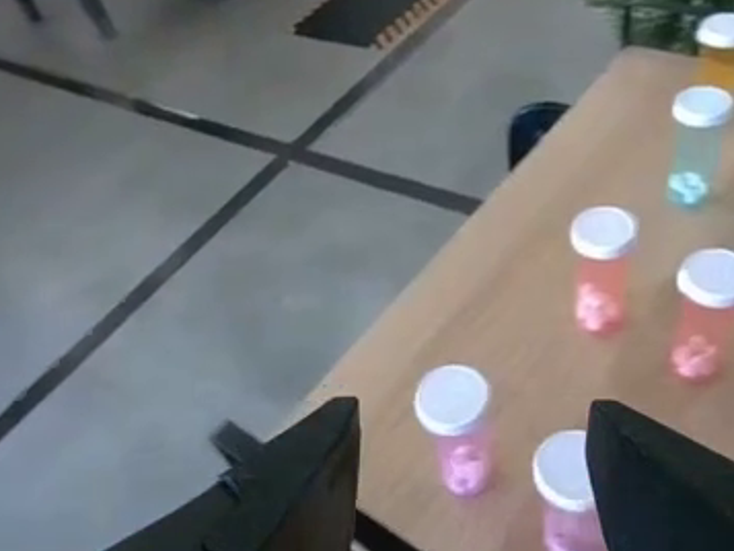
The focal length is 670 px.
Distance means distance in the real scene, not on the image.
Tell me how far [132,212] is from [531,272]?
2.09 meters

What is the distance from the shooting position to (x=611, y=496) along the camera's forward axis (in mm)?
92

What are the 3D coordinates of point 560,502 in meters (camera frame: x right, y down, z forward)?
(0.062, 0.073, 0.204)

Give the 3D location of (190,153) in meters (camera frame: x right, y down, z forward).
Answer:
(-0.613, -0.426, 2.432)

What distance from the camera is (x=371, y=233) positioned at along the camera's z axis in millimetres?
1930

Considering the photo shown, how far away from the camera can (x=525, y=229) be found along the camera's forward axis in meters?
0.37

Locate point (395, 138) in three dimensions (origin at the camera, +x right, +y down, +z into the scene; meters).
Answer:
(0.101, -0.450, 2.240)

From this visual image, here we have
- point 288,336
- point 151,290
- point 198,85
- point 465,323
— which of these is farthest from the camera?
point 198,85

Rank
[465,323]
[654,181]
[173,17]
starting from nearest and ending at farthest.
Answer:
[465,323] < [654,181] < [173,17]

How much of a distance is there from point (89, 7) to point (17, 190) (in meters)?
1.17

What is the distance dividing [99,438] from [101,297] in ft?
1.65

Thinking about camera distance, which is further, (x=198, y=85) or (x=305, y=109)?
(x=198, y=85)

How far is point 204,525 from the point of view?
0.212 feet

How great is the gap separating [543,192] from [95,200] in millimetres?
2203

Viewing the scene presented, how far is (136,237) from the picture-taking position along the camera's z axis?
2149 millimetres

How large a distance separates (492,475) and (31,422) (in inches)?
67.07

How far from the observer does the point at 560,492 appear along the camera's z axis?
0.20 metres

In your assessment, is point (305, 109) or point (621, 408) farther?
point (305, 109)

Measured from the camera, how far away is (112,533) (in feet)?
4.70

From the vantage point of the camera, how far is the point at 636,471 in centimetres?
8.4

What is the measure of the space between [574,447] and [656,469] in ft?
0.47

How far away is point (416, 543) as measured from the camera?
0.26 meters

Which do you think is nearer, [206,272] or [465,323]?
[465,323]
